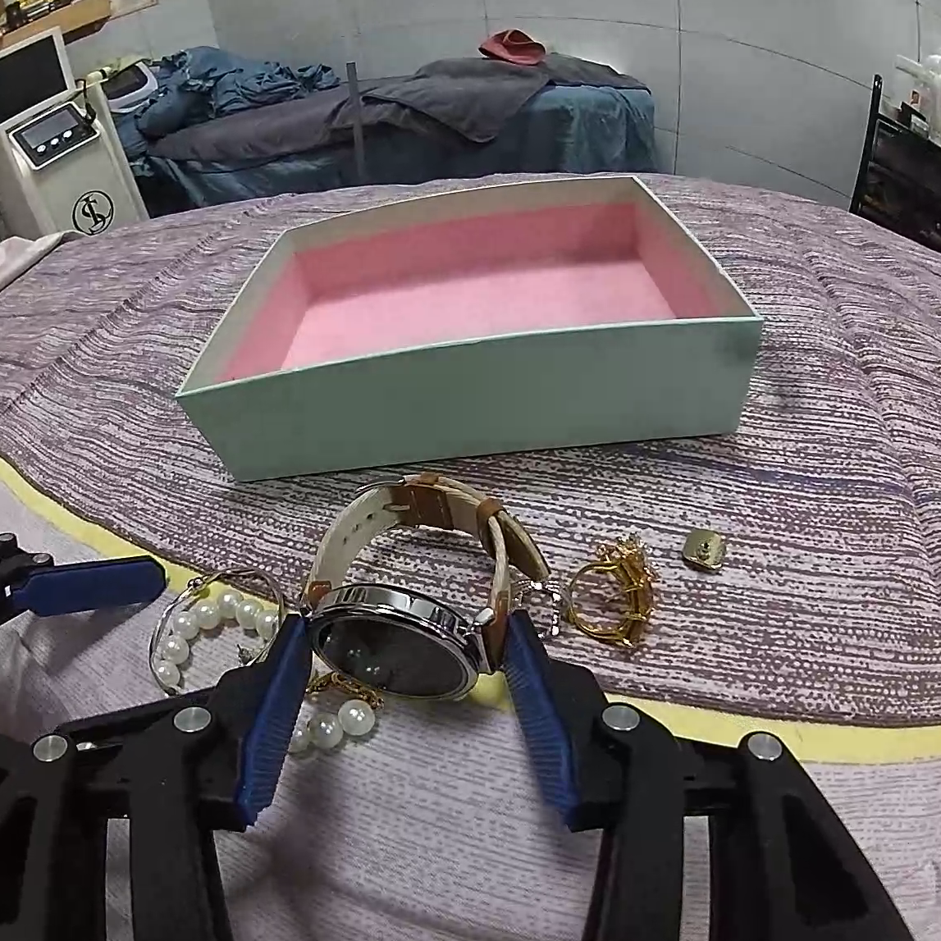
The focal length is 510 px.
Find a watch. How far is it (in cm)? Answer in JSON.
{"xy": [394, 638], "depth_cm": 10.9}
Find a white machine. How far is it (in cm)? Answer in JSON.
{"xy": [52, 161], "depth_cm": 86.3}
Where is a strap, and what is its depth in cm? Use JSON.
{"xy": [435, 501], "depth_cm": 14.5}
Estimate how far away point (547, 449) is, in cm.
17.1
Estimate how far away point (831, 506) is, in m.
0.126
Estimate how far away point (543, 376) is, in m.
0.147
